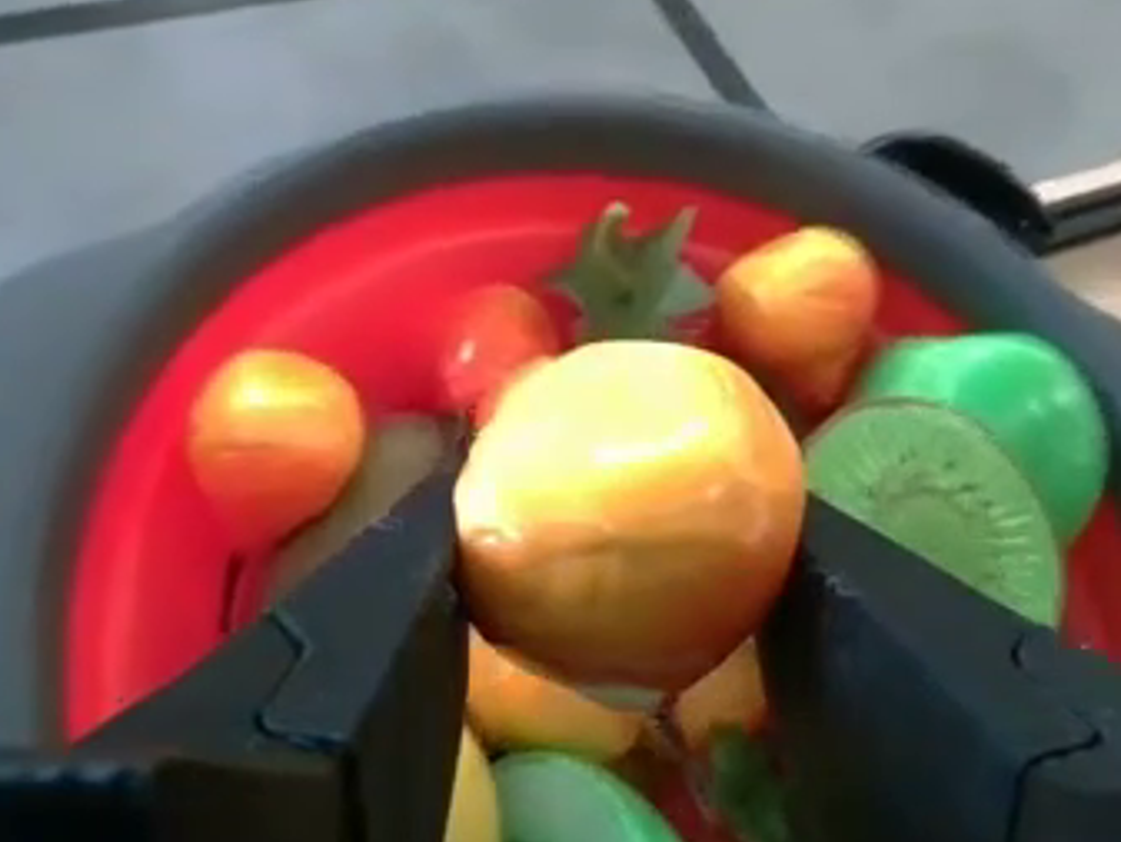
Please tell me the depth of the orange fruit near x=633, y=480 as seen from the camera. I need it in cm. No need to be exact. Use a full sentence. Relative to the camera, the orange fruit near x=633, y=480 sits at a depth of 8 centimeters.
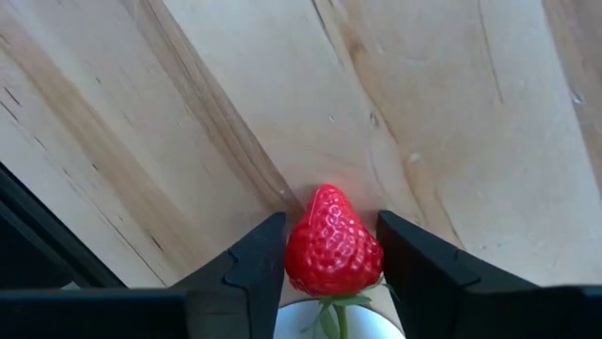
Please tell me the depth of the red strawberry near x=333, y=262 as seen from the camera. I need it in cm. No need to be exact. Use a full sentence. Relative to the camera, the red strawberry near x=333, y=262 sits at a depth of 8 centimeters.
